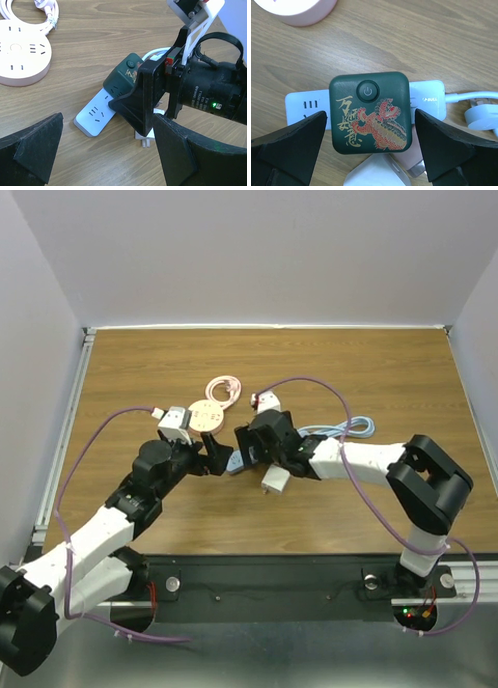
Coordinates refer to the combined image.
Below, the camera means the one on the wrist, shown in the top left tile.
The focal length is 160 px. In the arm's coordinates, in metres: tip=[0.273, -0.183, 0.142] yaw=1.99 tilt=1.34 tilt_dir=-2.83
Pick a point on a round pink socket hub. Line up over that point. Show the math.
Round pink socket hub: at (14, 51)
Where the gripper would land: (76, 140)
Error right in the picture ≈ -0.109 m
Error up in the picture ≈ 0.114 m
Picture right, in the arm's axes = (cos(yaw), sin(yaw)) = (cos(1.99), sin(1.99)) = (-0.407, 0.913)
Picture up, in the arm's axes = (-sin(yaw), cos(yaw)) = (-0.913, -0.407)
Move = error right * picture right + error up * picture up = -0.109 * (-0.407, 0.913) + 0.114 * (-0.913, -0.407) = (-0.060, -0.146) m
New position = tip + move = (0.273, -0.183) + (-0.060, -0.146) = (0.213, -0.329) m
Distance to move = sqrt((-0.060)^2 + (-0.146)^2) = 0.158 m
Lined up before moving (within 0.02 m)? 0.158 >= 0.02, so no
